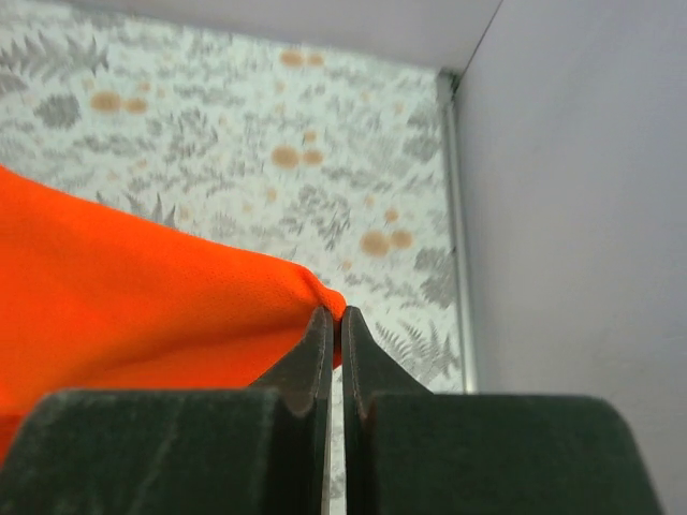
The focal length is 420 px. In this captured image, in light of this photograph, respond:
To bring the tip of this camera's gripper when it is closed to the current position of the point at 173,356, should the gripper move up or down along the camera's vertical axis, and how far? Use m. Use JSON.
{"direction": "down", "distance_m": 0.020}

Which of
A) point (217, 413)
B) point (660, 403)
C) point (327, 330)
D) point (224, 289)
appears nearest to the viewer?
point (217, 413)

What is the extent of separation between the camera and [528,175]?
51.0 centimetres

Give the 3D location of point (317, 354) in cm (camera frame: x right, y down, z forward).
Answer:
(-0.6, 2.1, 9.8)

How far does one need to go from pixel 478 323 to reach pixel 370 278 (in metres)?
0.165

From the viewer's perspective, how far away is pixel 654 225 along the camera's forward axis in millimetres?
328

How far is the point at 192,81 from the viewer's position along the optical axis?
0.636 metres

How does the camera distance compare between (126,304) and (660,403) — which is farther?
(660,403)

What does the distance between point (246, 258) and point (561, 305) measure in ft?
1.219

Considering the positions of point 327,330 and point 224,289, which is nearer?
point 327,330

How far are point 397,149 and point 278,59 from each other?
24.9 cm

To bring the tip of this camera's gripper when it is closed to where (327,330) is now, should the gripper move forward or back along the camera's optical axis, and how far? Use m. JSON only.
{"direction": "back", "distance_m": 0.033}

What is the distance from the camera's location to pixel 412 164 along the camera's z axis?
65.0cm

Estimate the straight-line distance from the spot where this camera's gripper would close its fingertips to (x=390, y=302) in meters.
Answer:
0.407

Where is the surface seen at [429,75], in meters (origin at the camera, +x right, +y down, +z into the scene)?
(0.152, -0.330, 0.741)

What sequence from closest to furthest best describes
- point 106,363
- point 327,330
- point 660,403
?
point 327,330, point 106,363, point 660,403

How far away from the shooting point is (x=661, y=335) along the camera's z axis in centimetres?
31.0

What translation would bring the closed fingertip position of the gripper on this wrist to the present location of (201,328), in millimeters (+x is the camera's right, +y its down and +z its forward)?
(-54, 7, 13)

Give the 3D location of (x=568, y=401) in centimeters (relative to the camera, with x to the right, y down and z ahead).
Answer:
(1.8, 1.1, 3.3)

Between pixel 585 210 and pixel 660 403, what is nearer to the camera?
pixel 660 403

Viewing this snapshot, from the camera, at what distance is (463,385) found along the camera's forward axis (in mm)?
524

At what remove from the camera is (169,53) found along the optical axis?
649 mm

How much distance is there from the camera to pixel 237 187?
57.5 centimetres

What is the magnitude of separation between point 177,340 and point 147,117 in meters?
0.531

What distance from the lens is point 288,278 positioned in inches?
6.04

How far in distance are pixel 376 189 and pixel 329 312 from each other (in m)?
0.500

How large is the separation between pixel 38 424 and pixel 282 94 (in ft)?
2.254
